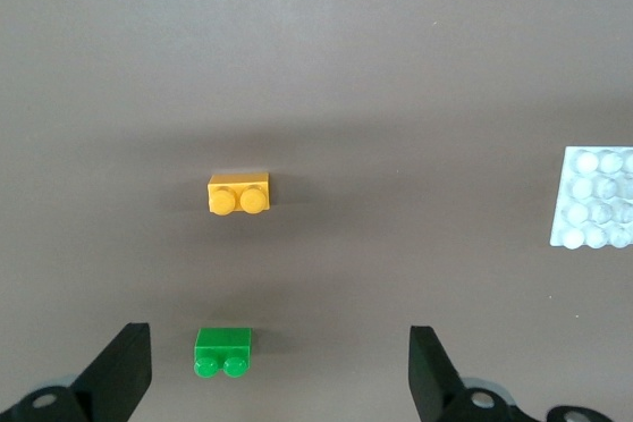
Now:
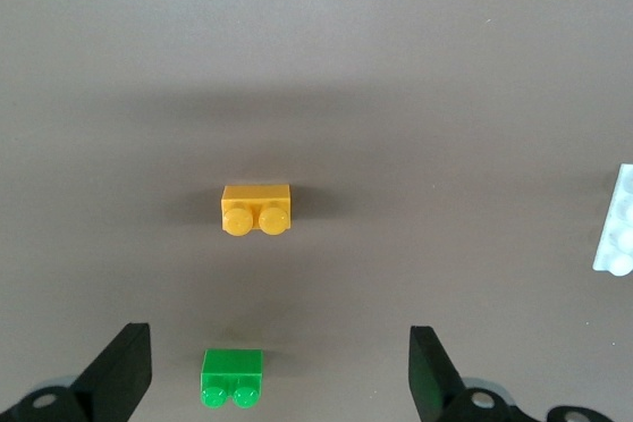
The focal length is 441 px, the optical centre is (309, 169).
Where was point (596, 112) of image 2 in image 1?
[538, 101]
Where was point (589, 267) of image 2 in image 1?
[546, 242]
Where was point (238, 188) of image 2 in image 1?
[223, 176]
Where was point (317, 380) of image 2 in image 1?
[302, 356]
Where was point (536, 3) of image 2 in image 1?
[475, 8]
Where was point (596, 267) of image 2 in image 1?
[552, 242]
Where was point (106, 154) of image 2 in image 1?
[107, 150]
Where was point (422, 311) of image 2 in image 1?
[396, 288]
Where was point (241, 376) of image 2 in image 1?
[230, 348]
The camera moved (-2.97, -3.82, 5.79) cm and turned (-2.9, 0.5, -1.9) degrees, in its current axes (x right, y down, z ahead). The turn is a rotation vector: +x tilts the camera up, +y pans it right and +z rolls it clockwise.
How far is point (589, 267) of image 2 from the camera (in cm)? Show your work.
Same point in image 1: (546, 242)
Lens distortion: small
Without the rotation = (546, 242) rotated by (2.9, -0.5, 1.9) degrees = (537, 227)
Shift in x = 537 - 589 = -52 px
Pixels from centre = 537 - 309 = 228 px
Depth = (focal length * move right - pixels from centre * move ahead) / shift = (441 * (-2.97) - 228 * 5.79) / (-52) = (-1309.77 - 1320.12) / (-52) = -2629.89 / (-52) = 50.6 cm
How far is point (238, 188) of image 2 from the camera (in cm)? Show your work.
Same point in image 1: (223, 176)
Lens distortion: small
Without the rotation = (223, 176) rotated by (2.9, -0.5, 1.9) degrees = (219, 151)
Shift in y = 151 - 188 = -37 px
Pixels from centre = 151 - 169 = -18 px
Depth = (focal length * move down - pixels from centre * move ahead) / shift = (441 * (-3.82) - (-18) * 5.79) / (-37) = (-1684.62 - (-104.22)) / (-37) = -1580.4 / (-37) = 42.7 cm
